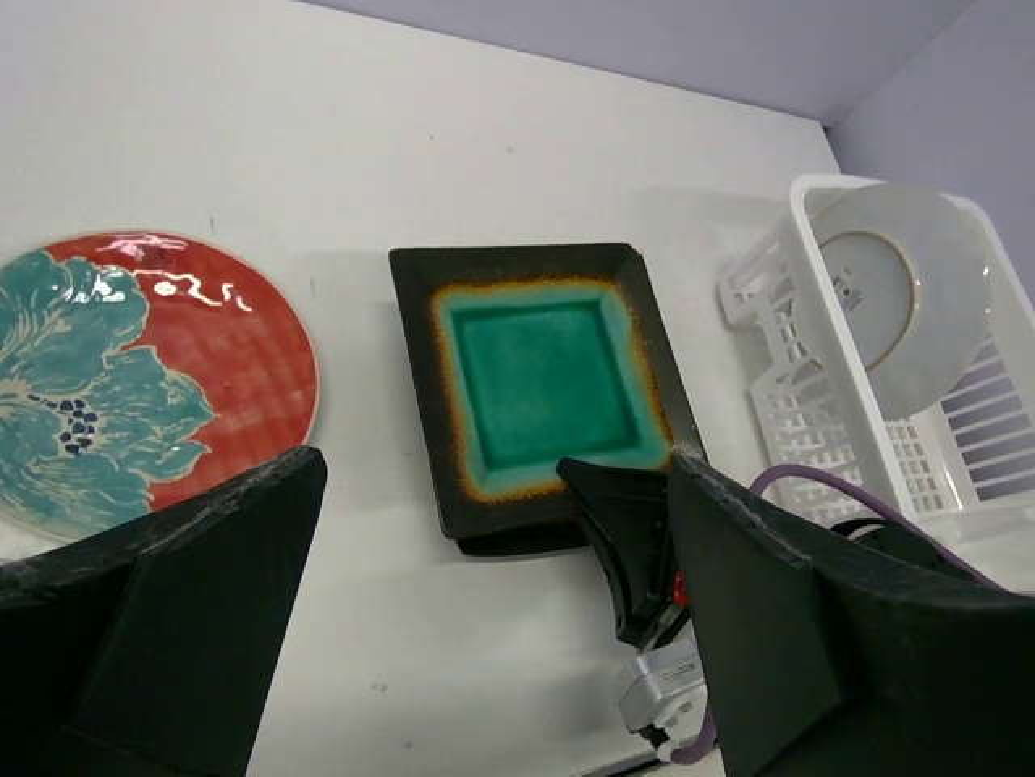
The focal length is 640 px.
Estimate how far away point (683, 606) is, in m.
0.357
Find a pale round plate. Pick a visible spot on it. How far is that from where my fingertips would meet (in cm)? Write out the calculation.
Where the fingertips would meet: pixel (491, 465), depth ≈ 14.9 cm
Pale round plate: pixel (903, 254), depth ≈ 51.9 cm
Ahead = object depth - fingertip depth = 51.9 - 14.9 = 37.0 cm
Right of the fingertips ≈ 32.4 cm
Down from the fingertips ≈ -13.1 cm
Straight-line distance = sqrt(ahead^2 + right^2 + down^2) = sqrt(37.0^2 + 32.4^2 + (-13.1)^2) = 50.9 cm
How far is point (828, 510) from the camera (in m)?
0.554
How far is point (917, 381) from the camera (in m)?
0.520
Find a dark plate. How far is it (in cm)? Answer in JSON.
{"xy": [540, 355], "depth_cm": 47.1}
